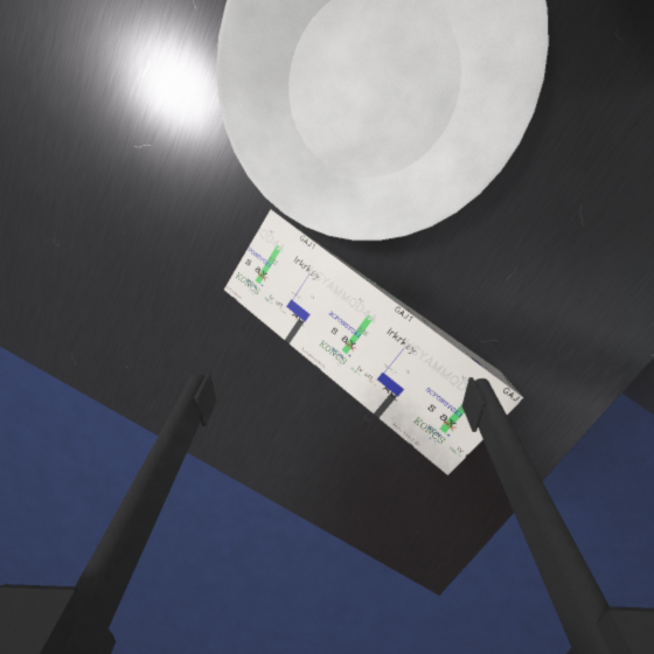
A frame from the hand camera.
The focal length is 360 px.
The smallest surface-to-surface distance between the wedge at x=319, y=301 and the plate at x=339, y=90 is 1.6 centimeters.
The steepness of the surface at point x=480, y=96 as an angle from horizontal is 23°.
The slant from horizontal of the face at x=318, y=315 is 13°.
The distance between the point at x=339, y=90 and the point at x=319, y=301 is 14.0 centimeters.
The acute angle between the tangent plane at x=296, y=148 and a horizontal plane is 22°.
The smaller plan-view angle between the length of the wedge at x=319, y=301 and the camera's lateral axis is 34°.
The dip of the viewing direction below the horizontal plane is 73°.
